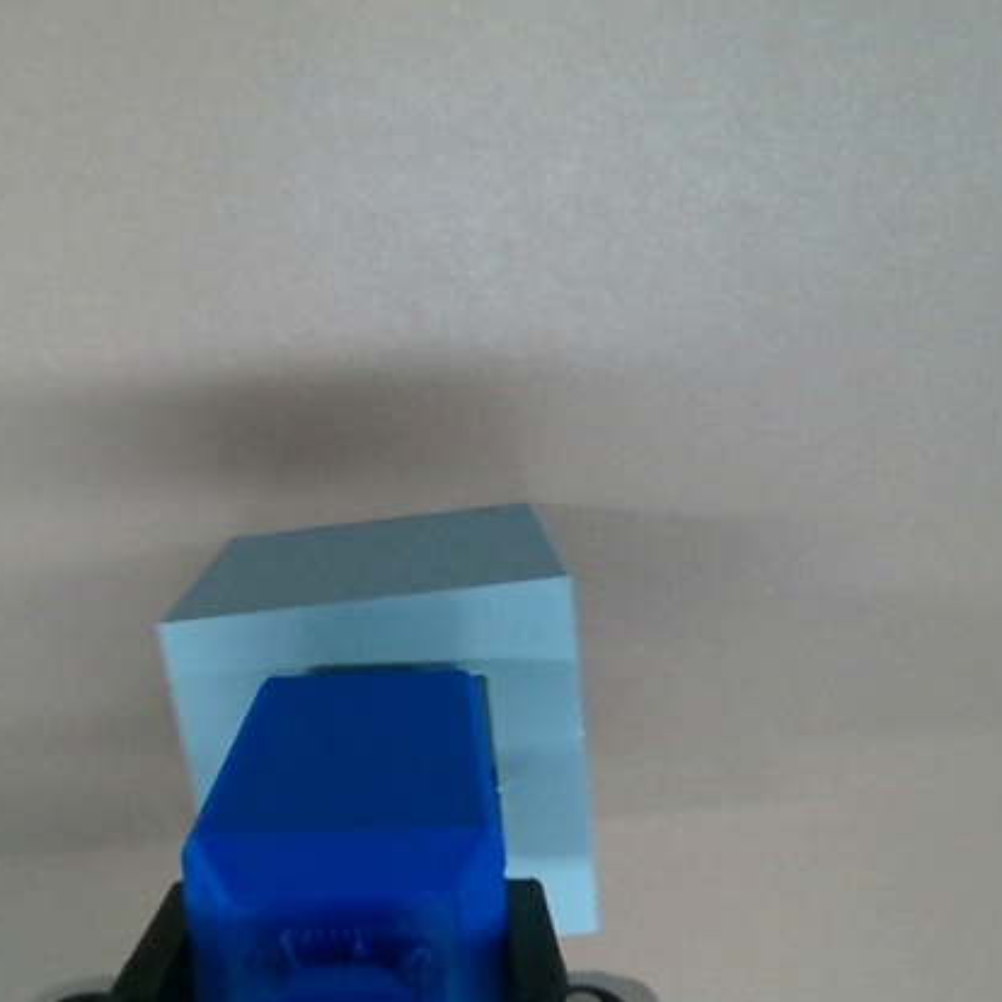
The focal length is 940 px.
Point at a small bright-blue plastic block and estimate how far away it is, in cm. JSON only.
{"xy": [344, 848], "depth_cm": 13.7}
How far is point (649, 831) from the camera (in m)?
0.305
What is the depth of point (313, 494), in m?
0.274
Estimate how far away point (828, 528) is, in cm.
27.6
